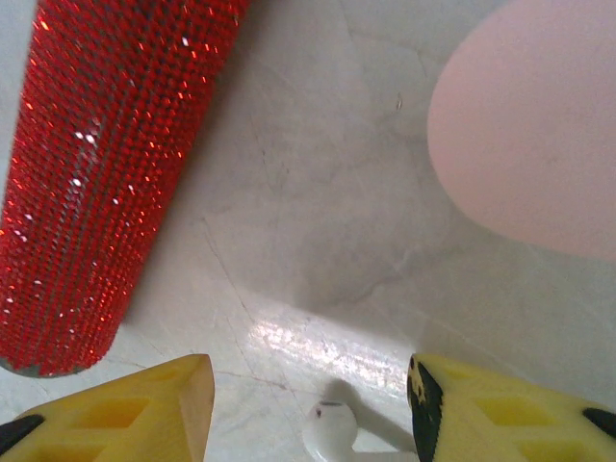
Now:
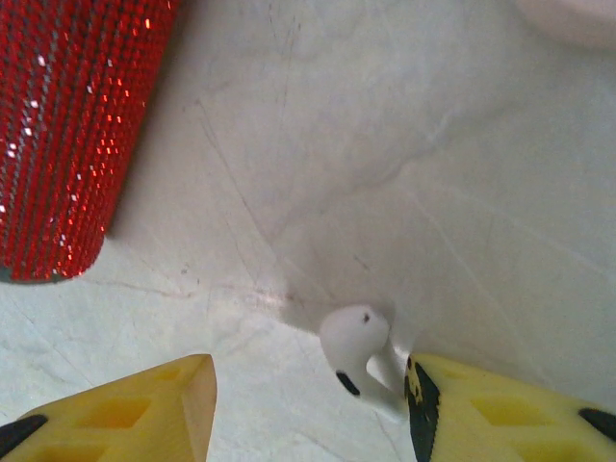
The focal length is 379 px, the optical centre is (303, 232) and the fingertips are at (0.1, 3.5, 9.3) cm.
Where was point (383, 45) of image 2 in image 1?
[356, 193]
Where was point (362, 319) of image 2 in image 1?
[343, 412]
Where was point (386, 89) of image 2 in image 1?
[359, 226]
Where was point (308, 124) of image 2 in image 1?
[296, 247]
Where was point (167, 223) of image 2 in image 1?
[175, 315]
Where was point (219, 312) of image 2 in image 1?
[221, 394]
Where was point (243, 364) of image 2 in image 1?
[241, 441]
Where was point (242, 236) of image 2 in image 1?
[240, 331]
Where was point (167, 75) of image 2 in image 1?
[178, 197]
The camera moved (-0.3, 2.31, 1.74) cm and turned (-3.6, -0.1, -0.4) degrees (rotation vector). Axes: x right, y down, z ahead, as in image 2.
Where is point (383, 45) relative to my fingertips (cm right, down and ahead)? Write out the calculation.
In image 1: (356, 193)
Lens distortion: small
Without the rotation = (356, 193) rotated by (3.6, 0.1, 0.4) degrees = (357, 169)
Parallax in y = 169 - 45 = 124 px
Pixels from centre = 169 - 232 = -63 px
Depth = (focal length · move down - pixels from centre · move ahead) / parallax = (379 · 2.31 - (-63) · 1.74) / 124 = (875.49 - (-109.62)) / 124 = 985.11 / 124 = 7.9 cm
Right of the camera = (x - centre x) · depth / focal length = (383 - 303) · 7.9 / 379 = 1.7 cm
Down from the camera = (y - centre y) · depth / focal length = (45 - 232) · 7.9 / 379 = -3.9 cm
Offset = (right, down, depth) - fingertips = (1.7, -3.9, 7.9) - (0.1, 3.5, 9.3) = (1.6, -7.4, -1.4) cm
Would closing now pinch that exact spot? no
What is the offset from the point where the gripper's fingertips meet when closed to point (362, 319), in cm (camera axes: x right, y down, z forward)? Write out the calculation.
In image 1: (343, 412)
Lens distortion: small
Without the rotation = (343, 412) rotated by (3.6, 0.1, 0.4) degrees = (341, 384)
Parallax in y = 384 - 319 = 65 px
Pixels from centre = 384 - 232 = 152 px
Depth = (focal length · move down - pixels from centre · move ahead) / parallax = (379 · 2.31 - 152 · 1.74) / 65 = (875.49 - 264.48) / 65 = 611.01 / 65 = 9.4 cm
Right of the camera = (x - centre x) · depth / focal length = (362 - 303) · 9.4 / 379 = 1.5 cm
Down from the camera = (y - centre y) · depth / focal length = (319 - 232) · 9.4 / 379 = 2.2 cm
Offset = (right, down, depth) - fingertips = (1.5, 2.2, 9.4) - (0.1, 3.5, 9.3) = (1.4, -1.3, 0.1) cm
Would closing now pinch that exact spot? maybe
